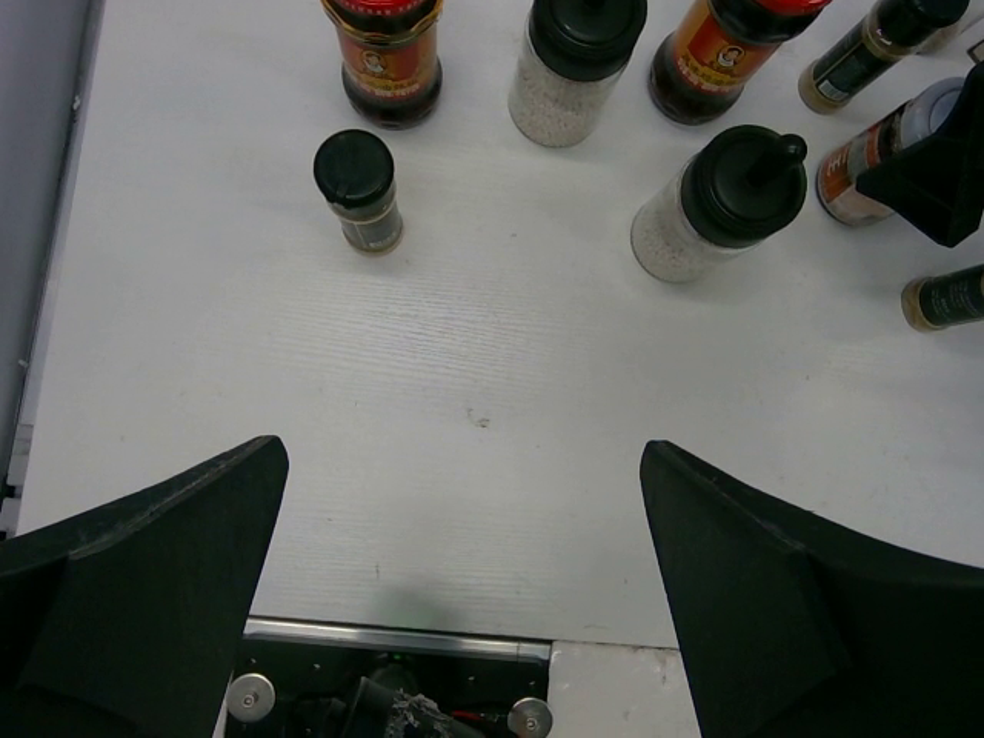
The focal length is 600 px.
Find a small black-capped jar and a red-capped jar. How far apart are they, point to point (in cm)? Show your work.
Small black-capped jar: pixel (354, 162), depth ≈ 29.8 cm
Red-capped jar: pixel (388, 37), depth ≈ 30.1 cm
Difference in the image plane ≈ 6.7 cm
Depth difference = 30.1 - 29.8 = 0.3 cm
Straight-line distance = √(difference in the image plane² + depth difference²) = √(6.7² + 0.3²) = 6.7 cm
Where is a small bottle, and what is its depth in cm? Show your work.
Position in the image: (740, 191)
Edges: (687, 165), (758, 242)
Span in the image = √((758 - 687)² + (242 - 165)²) = 105 px
True span ≈ 5.6 cm
Depth = focal length · true span / span in the image = 600 · 5.6 / 105 = 32.0 cm
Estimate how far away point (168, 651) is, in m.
0.09
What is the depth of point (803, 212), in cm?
42.8
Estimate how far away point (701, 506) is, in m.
0.11
